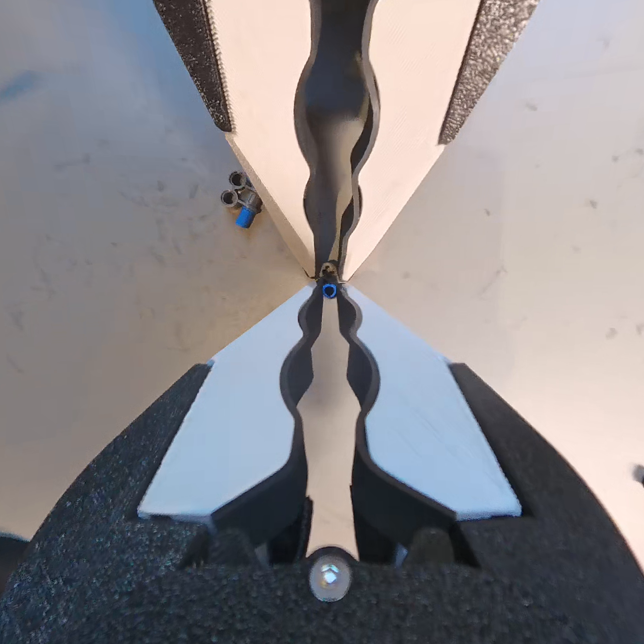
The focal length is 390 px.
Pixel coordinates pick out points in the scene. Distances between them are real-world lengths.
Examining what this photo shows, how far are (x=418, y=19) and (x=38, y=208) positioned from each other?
16.6 cm

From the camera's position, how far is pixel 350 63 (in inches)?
6.31

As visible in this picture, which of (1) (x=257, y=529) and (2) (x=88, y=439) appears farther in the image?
(2) (x=88, y=439)

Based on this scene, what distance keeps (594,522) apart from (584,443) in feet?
0.41

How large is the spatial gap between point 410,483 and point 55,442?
0.574 feet

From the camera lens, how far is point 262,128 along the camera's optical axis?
0.370 ft

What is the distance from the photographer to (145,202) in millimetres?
169

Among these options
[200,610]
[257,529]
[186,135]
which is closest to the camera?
[200,610]

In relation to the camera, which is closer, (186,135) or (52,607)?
(52,607)

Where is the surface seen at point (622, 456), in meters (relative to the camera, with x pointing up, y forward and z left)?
(-0.058, 0.162, -0.129)

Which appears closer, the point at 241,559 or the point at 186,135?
the point at 241,559

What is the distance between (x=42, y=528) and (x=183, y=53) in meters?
0.11

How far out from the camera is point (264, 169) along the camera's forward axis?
0.399ft

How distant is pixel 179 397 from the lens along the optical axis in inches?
3.39

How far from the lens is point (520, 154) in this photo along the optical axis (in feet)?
0.52

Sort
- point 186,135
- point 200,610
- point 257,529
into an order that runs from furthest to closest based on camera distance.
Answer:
point 186,135, point 257,529, point 200,610

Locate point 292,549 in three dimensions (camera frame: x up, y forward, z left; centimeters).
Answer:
(-10.2, 17.3, 1.3)

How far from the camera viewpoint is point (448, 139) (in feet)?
0.37

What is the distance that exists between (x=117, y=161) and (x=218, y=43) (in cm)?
9.3

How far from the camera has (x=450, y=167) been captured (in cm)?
16.0

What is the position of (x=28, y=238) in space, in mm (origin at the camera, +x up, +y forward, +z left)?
(36, 172, 126)

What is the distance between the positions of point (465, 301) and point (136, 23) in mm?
179

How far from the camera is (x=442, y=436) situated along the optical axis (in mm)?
76
